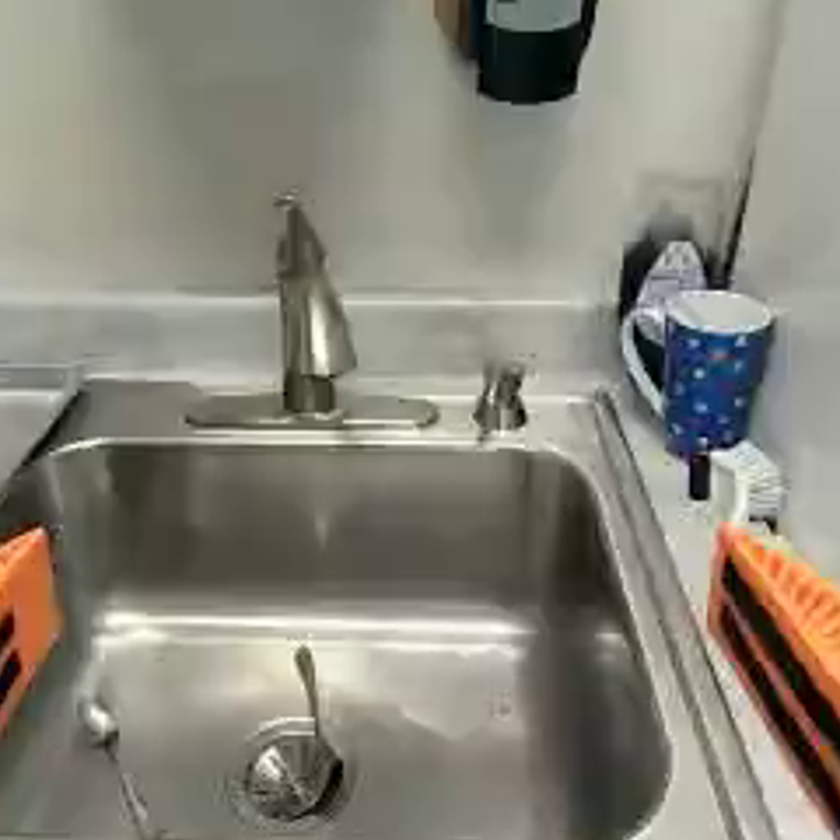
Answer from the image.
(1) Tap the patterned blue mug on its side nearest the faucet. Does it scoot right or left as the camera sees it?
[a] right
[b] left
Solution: [a] right
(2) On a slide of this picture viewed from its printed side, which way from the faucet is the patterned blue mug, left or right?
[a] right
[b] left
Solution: [a] right
